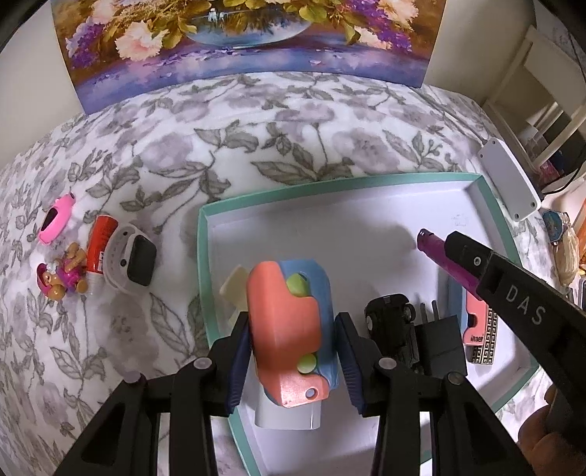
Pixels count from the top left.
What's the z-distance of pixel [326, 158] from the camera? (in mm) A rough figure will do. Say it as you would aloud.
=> two hundred twenty-four millimetres
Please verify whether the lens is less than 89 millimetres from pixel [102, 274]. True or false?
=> false
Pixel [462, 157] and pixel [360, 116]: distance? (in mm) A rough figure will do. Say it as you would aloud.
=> one hundred forty-eight millimetres
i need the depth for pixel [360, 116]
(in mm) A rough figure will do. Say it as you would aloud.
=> two hundred fifty-three millimetres
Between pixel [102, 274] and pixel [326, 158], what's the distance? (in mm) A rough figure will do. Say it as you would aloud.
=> two hundred thirty-three millimetres
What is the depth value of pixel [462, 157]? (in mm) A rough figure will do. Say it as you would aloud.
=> two hundred forty-six millimetres
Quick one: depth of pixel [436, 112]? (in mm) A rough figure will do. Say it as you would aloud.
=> two hundred eighty-six millimetres
